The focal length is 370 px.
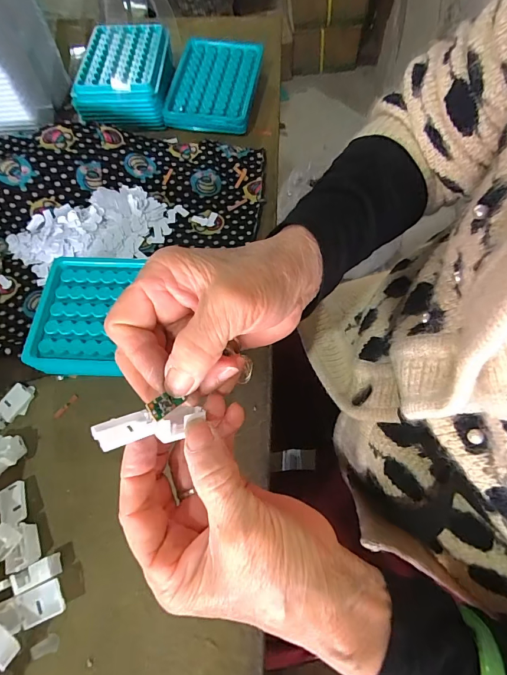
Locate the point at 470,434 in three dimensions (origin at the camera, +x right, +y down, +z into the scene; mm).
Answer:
(120, 54, 211)

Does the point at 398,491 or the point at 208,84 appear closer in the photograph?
the point at 398,491

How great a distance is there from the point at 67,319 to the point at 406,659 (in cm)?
29.5

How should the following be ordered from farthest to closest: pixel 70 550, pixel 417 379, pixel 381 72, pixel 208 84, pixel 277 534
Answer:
pixel 381 72, pixel 208 84, pixel 70 550, pixel 417 379, pixel 277 534

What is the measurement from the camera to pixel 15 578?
237mm

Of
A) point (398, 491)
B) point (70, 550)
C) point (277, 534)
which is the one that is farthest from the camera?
point (398, 491)

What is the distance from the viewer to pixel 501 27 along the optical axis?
0.21 m

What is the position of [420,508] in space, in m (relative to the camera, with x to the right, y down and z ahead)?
(0.120, 0.123, 0.273)

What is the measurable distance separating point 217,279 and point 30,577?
22.9 cm

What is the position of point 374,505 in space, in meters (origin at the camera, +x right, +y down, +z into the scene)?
(0.096, 0.133, 0.301)

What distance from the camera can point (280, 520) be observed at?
17.9 cm

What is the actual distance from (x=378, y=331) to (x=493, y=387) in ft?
0.57

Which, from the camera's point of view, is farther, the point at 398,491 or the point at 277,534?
the point at 398,491

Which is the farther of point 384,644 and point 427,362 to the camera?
point 427,362

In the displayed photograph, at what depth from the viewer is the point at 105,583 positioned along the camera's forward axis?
249 millimetres

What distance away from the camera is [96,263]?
30.9 centimetres

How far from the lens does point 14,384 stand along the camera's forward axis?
0.994ft

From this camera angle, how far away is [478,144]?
0.825ft

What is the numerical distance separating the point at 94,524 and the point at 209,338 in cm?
18.4

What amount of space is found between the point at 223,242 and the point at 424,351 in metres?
0.21

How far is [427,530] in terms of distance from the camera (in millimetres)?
268

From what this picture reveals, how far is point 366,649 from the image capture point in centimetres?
17.8

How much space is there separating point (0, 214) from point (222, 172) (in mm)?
224
